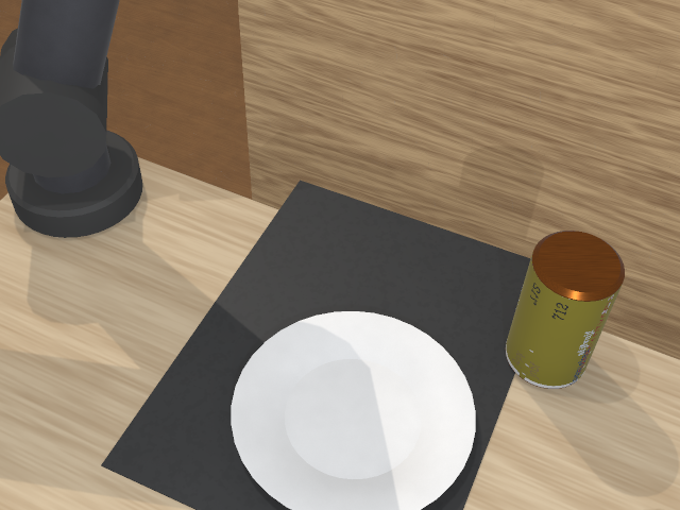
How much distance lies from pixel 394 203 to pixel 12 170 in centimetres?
60.3

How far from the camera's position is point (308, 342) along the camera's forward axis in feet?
2.31

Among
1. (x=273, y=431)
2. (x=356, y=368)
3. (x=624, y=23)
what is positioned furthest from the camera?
(x=624, y=23)

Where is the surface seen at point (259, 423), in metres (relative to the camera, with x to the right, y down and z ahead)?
(-0.060, 0.127, 0.656)

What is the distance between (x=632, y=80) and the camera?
956 mm

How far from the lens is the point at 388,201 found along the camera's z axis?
1267 mm

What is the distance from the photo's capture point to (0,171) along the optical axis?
1.93 m

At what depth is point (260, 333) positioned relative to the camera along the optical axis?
0.72 meters

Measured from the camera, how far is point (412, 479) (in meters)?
0.63

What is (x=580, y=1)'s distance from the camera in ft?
3.02

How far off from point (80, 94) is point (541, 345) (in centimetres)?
41.0

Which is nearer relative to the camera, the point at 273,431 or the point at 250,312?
the point at 273,431

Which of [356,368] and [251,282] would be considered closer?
[356,368]

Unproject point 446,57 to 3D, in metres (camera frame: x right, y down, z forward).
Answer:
(0.128, -0.236, 1.046)

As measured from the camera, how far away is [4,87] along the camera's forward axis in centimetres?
69.1

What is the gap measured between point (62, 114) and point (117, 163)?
0.379 feet

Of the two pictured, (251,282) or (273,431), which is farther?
(251,282)

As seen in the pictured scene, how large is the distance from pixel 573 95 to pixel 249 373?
1.783ft

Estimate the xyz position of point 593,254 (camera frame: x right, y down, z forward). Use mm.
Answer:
(182, 0, 627)

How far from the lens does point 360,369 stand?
0.70 m

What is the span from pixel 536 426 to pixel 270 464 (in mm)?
207

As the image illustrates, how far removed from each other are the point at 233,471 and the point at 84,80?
12.93 inches

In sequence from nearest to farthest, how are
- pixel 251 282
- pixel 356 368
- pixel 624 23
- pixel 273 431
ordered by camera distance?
pixel 273 431 < pixel 356 368 < pixel 251 282 < pixel 624 23
